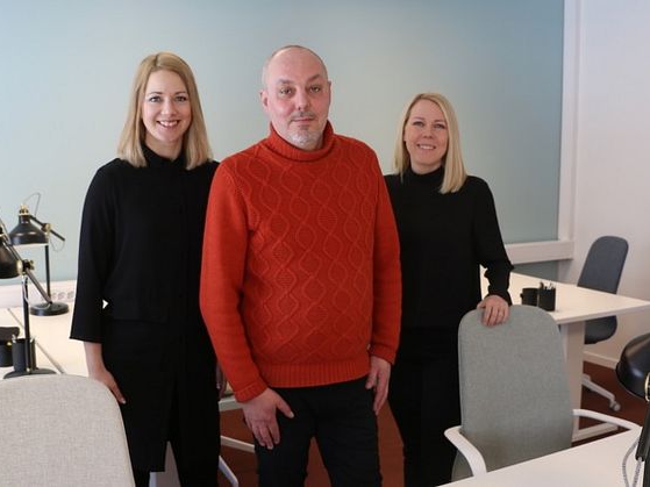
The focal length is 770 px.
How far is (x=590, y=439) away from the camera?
378 cm

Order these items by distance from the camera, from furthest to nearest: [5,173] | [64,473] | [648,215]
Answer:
[648,215], [5,173], [64,473]

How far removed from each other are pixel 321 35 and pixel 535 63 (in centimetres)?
153

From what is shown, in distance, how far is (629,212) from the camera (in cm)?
474

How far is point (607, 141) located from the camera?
4841 mm

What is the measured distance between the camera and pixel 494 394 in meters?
2.10

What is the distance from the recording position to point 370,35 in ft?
14.3

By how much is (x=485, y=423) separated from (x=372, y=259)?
0.53 meters

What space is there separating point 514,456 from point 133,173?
4.19 feet

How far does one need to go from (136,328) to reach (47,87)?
1.95m

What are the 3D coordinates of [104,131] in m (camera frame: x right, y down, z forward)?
(-1.07, -0.54, 3.69)

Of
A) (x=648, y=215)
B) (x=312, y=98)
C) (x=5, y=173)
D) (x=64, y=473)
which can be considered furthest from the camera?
(x=648, y=215)

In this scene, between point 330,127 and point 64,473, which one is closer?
point 64,473

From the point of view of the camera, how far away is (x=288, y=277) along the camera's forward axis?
1.85 meters

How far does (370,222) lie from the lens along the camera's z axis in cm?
199

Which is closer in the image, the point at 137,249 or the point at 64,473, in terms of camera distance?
the point at 64,473

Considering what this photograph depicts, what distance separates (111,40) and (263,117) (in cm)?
88

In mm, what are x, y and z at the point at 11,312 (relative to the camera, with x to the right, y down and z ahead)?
(-1376, 301, 3340)

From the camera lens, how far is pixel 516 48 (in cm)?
485

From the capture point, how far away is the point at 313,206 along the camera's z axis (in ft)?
6.13

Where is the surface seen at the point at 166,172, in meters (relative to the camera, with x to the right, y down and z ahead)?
(-0.42, -0.19, 2.05)

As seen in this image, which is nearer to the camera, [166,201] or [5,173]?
[166,201]

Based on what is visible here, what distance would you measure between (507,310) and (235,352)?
0.80 metres
